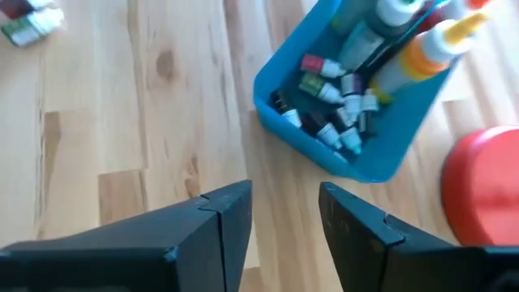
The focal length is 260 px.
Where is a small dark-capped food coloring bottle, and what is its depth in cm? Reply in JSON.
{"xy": [281, 105], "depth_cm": 25.1}
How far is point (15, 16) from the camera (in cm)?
25.0
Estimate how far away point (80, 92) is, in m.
0.247
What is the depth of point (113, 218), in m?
0.229
